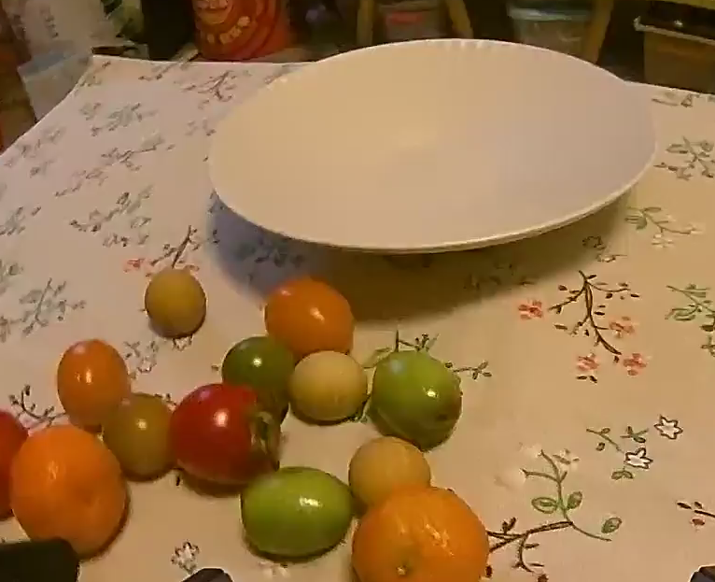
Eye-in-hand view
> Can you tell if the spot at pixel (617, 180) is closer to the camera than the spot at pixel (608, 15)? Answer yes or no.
Yes
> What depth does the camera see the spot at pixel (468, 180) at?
Roughly 0.344 m
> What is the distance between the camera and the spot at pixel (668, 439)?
Roughly 0.212 m
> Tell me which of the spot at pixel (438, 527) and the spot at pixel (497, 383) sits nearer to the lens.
The spot at pixel (438, 527)
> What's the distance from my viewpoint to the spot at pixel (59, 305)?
Roughly 0.332 m
